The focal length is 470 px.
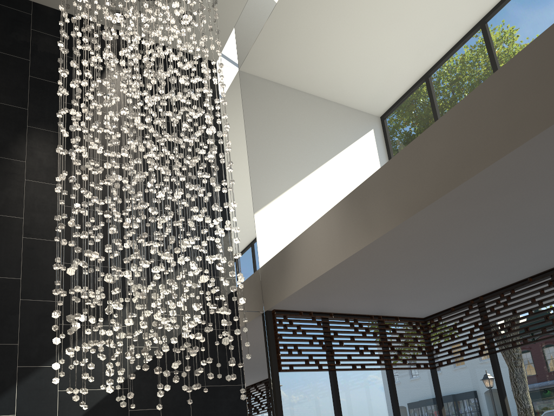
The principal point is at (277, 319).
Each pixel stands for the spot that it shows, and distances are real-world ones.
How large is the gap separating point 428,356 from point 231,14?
4524 mm

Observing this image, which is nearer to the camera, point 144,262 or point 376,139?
point 144,262

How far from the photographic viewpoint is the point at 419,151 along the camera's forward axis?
3.11 metres

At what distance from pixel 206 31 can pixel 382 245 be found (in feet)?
11.5

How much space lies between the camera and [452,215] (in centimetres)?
319

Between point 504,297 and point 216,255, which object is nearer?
point 216,255

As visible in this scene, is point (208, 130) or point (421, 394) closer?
point (208, 130)

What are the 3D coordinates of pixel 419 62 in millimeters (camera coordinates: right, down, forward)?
(1822, -3295, 5961)

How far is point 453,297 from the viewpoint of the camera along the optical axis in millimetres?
5188

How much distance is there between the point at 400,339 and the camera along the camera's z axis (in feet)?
18.5

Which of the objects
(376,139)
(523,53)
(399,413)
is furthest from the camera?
(376,139)

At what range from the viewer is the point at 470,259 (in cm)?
408

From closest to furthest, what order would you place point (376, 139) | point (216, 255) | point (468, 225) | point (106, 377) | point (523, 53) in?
point (523, 53), point (216, 255), point (468, 225), point (106, 377), point (376, 139)

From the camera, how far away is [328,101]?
6433 millimetres

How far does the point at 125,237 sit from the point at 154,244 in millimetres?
667

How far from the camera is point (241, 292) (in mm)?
4868

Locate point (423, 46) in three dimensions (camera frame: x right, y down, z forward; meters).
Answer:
(1.80, -3.36, 5.72)

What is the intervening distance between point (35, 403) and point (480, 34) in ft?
20.1

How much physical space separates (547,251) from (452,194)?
1740 millimetres

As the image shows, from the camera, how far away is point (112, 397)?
156 inches

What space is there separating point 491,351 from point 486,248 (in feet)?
5.61

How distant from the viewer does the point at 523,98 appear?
2477mm

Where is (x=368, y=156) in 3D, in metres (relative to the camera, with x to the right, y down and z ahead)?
(1.27, -2.29, 6.51)
